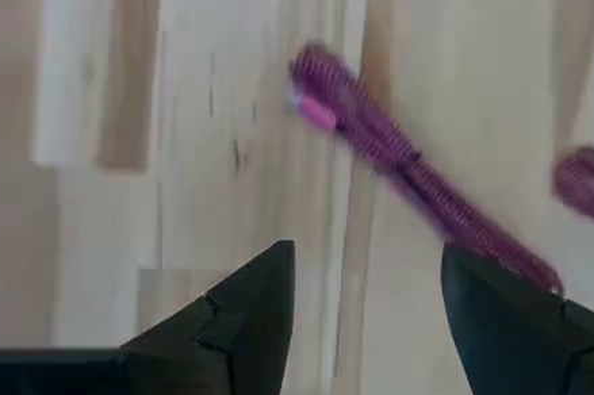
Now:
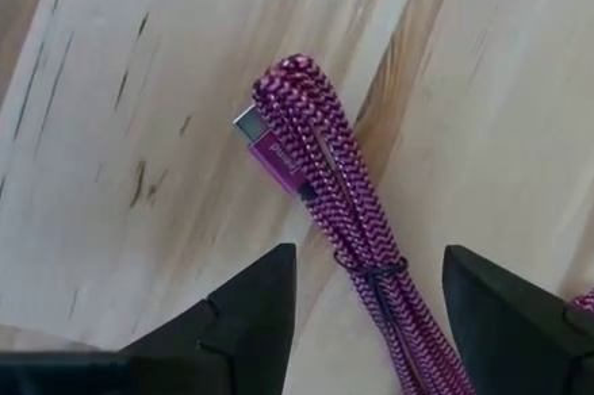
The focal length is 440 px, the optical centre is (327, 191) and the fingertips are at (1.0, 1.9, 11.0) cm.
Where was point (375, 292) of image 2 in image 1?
[408, 180]
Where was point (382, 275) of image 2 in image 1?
[409, 167]
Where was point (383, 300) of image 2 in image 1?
[415, 183]
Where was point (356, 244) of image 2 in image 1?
[384, 152]
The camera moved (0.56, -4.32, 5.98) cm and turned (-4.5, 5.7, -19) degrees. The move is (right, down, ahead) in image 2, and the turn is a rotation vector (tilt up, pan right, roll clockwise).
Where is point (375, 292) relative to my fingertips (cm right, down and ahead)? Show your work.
Same point in image 1: (408, 180)
Lens distortion: small
Without the rotation = (408, 180) rotated by (4.5, -5.7, 19) degrees = (369, 166)
Disparity in y = 166 - 292 = -126 px
Pixels from centre = 166 - 191 = -25 px
Depth = (focal length * move down - pixels from centre * move ahead) / disparity = (440 * (-4.32) - (-25) * 5.98) / (-126) = (-1900.8 - (-149.5)) / (-126) = -1751.3 / (-126) = 13.9 cm
Right of the camera = (x - centre x) * depth / focal length = (375 - 327) * 13.9 / 440 = 1.5 cm
Down from the camera = (y - centre y) * depth / focal length = (292 - 191) * 13.9 / 440 = 3.2 cm
Offset = (right, down, depth) - fingertips = (1.5, 3.2, 13.9) - (1.0, 1.9, 11.0) = (0.5, 1.3, 2.9) cm
Between the fingers? no
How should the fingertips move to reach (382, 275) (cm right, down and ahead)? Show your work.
Same point in image 1: (409, 167)
Lens distortion: small
Without the rotation = (409, 167) rotated by (4.5, -5.7, 19) degrees = (374, 154)
Disparity in y = 154 - 275 = -121 px
Pixels from centre = 154 - 191 = -37 px
Depth = (focal length * move down - pixels from centre * move ahead) / disparity = (440 * (-4.32) - (-37) * 5.98) / (-121) = (-1900.8 - (-221.26)) / (-121) = -1679.54 / (-121) = 13.9 cm
Right of the camera = (x - centre x) * depth / focal length = (382 - 327) * 13.9 / 440 = 1.7 cm
Down from the camera = (y - centre y) * depth / focal length = (275 - 191) * 13.9 / 440 = 2.7 cm
Offset = (right, down, depth) - fingertips = (1.7, 2.7, 13.9) - (1.0, 1.9, 11.0) = (0.7, 0.8, 2.9) cm
Between the fingers? no
